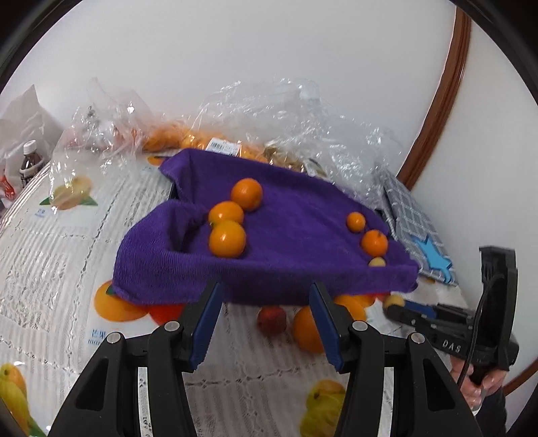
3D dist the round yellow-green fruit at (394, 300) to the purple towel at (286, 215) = 7.2 in
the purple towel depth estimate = 11.2 in
